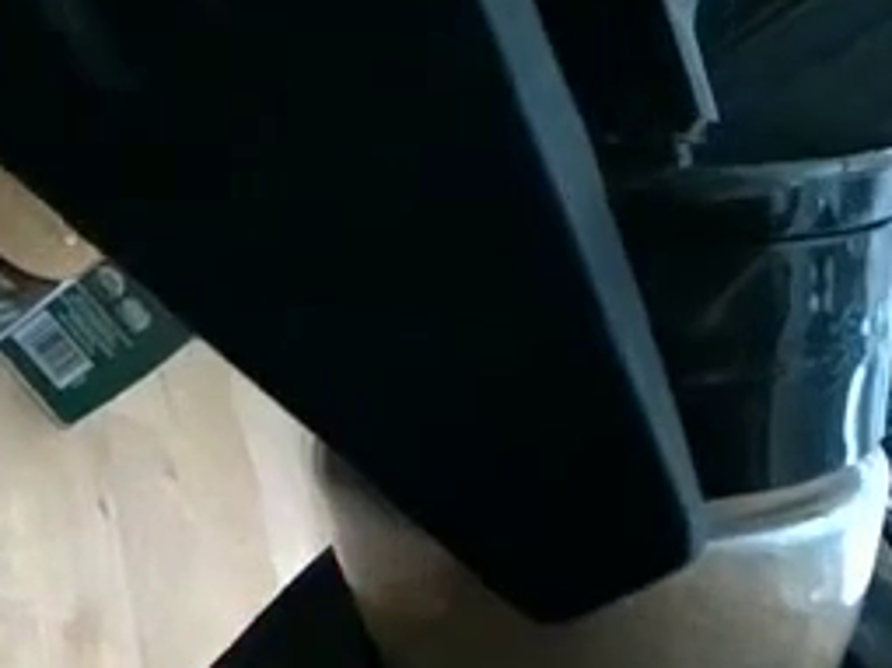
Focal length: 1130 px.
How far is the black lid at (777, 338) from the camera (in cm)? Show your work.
Actual size ≈ 2.0 cm
Opposite edges: (760, 162), (792, 482)
Size in pixels = √((792 - 760)² + (482 - 162)²) = 322 px
Depth = focal length · actual size / size in pixels = 1130 · 2.0 / 322 = 7.0 cm
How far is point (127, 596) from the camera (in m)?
0.443
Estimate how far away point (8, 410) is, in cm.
44.1
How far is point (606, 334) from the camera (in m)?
0.062
